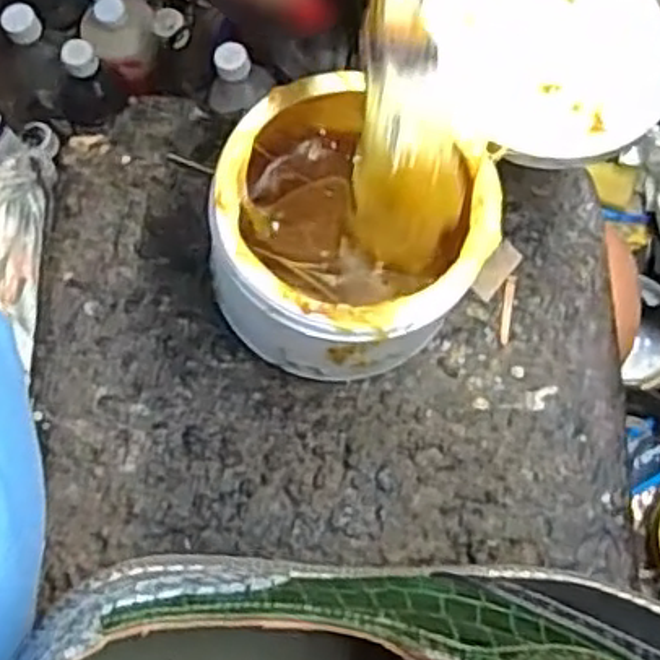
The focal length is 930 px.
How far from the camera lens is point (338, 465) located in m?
0.393

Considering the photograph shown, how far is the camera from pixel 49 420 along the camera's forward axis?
39.0 centimetres

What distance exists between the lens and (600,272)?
439 mm

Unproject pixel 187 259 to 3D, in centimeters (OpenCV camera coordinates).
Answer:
(-6.2, -3.2, 41.1)

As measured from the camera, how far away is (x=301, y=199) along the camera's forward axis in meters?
0.392

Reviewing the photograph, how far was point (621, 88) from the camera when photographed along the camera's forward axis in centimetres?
36.9

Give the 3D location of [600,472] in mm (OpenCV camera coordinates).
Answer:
(118, 60, 410)

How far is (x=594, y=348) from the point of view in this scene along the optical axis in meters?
0.426

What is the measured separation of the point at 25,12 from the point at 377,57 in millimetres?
681

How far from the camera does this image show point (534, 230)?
1.447 ft

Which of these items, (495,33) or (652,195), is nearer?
(495,33)

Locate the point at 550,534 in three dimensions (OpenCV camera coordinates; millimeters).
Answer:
(92, 83, 397)

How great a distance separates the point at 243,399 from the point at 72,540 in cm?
8.5

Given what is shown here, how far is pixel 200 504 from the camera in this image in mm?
383

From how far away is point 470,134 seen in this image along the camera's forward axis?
0.355 metres

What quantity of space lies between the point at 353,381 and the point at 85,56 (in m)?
0.555

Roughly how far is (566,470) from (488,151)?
0.144 metres

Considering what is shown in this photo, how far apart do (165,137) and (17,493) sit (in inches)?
6.73

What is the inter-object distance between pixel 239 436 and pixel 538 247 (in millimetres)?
165
